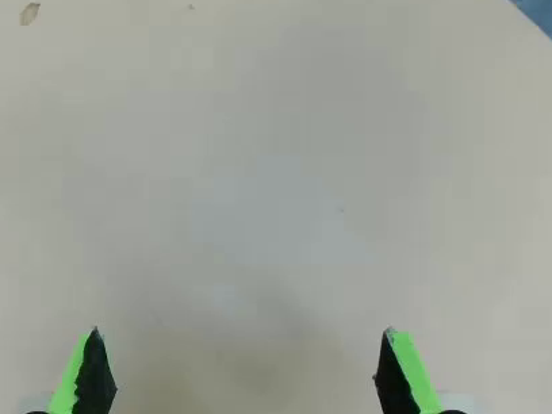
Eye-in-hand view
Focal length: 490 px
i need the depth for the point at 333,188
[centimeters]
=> 27.1 centimetres
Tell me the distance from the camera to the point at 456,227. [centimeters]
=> 28.4 centimetres
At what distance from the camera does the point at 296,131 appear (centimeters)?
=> 27.1 centimetres
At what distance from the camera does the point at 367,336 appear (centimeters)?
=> 26.2 centimetres
